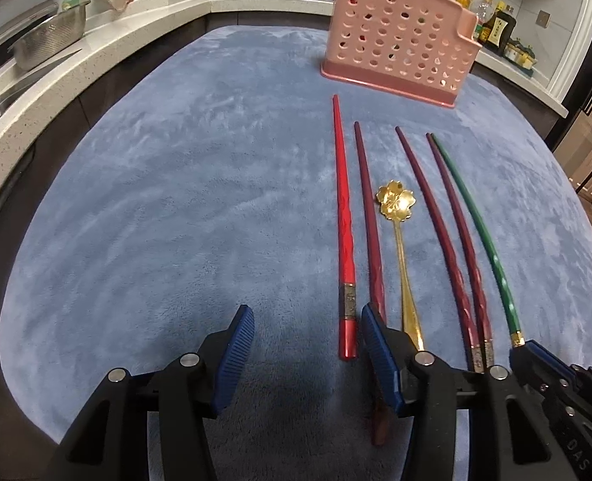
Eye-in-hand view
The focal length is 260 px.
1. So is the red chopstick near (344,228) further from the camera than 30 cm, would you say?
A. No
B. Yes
A. No
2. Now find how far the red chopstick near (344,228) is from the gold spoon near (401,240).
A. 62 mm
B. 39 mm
B. 39 mm
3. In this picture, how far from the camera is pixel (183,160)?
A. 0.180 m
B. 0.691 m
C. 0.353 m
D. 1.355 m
A. 0.180 m
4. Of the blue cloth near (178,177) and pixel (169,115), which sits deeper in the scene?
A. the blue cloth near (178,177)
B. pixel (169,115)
B. pixel (169,115)
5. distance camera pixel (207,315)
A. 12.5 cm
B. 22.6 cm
A. 12.5 cm
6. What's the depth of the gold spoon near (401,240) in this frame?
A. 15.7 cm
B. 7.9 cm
A. 15.7 cm
